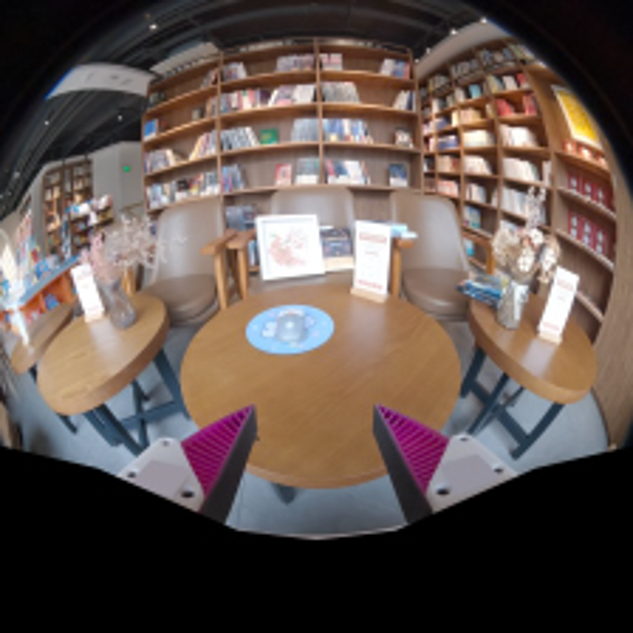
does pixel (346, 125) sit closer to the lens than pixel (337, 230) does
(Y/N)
N
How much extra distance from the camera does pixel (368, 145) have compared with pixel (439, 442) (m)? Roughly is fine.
around 1.6 metres
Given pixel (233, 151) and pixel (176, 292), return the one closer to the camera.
pixel (176, 292)
